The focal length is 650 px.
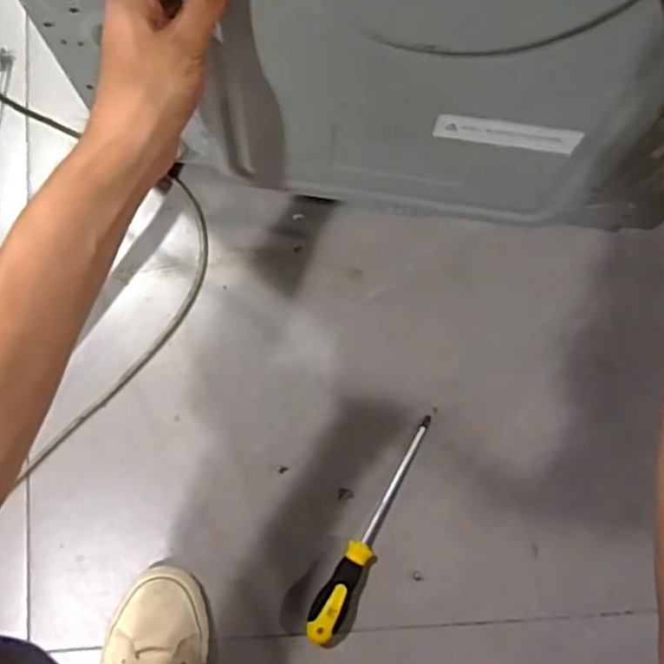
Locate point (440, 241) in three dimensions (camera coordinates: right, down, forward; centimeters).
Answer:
(12.1, -10.1, 74.0)

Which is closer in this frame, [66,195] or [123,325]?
[66,195]

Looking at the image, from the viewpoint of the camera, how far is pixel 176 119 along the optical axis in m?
0.35

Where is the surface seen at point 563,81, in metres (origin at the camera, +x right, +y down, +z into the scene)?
(0.137, -0.149, 0.401)

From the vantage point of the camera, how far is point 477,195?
21.26 inches

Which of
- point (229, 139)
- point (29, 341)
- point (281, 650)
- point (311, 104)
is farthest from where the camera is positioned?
point (281, 650)

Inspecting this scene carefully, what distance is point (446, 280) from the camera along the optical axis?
0.73 m

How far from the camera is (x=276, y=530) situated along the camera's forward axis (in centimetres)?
68.0

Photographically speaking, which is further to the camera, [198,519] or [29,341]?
[198,519]

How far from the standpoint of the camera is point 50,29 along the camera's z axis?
50.4 cm

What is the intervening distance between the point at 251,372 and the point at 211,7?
428 mm

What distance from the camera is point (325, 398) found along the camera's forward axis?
710 millimetres

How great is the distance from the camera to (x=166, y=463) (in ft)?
2.27

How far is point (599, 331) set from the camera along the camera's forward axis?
0.71m

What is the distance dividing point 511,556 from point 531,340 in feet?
0.74

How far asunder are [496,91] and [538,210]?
0.485 ft

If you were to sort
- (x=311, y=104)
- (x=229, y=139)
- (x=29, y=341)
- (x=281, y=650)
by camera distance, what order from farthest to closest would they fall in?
(x=281, y=650)
(x=229, y=139)
(x=311, y=104)
(x=29, y=341)

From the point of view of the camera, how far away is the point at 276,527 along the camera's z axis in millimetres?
681

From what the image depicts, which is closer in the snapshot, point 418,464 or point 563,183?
point 563,183

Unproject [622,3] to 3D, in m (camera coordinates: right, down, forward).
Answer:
(0.140, -0.159, 0.328)

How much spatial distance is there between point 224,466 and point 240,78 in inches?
16.14

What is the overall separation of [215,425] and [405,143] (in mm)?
367

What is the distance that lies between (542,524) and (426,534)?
4.74 inches
